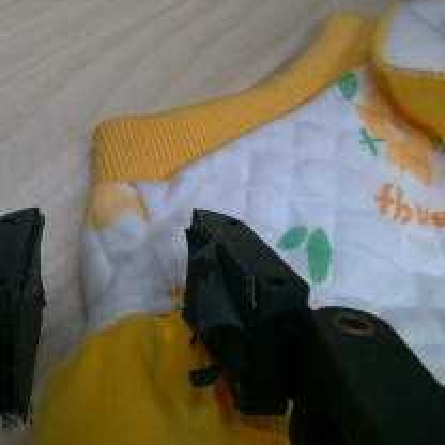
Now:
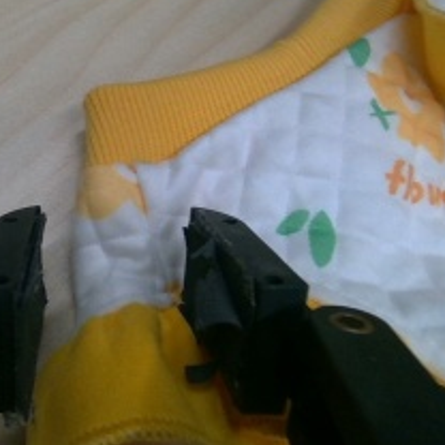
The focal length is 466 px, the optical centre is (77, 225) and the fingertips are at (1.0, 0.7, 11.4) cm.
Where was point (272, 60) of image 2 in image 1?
[266, 94]
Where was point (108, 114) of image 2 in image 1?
[113, 142]
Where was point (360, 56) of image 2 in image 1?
[348, 89]
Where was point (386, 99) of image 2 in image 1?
[374, 128]
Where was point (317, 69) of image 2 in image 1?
[309, 100]
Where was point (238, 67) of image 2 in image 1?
[235, 100]
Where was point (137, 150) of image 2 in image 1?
[140, 170]
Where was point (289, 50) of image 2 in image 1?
[283, 84]
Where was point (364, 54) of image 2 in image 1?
[352, 87]
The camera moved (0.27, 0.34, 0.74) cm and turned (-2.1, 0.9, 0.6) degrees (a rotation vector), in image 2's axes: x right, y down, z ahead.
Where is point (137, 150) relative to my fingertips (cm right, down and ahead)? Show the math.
In image 1: (140, 170)
Lens distortion: small
With the camera's turn undone = (140, 170) rotated by (2.1, -0.9, -0.6) degrees = (132, 152)
Shift in x = 132 - 137 = -5 px, too small to triangulate
Depth by eye ≈ 10.5 cm
Right of the camera = (x - centre x) · depth / focal length = (137 - 77) · 10.5 / 466 = 1.4 cm
Down from the camera = (y - centre y) · depth / focal length = (150 - 225) · 10.5 / 466 = -1.7 cm
Offset = (right, down, depth) - fingertips = (1.4, -1.7, 10.5) - (1.0, 0.7, 11.4) = (0.4, -2.4, -0.9) cm
Between the fingers? no
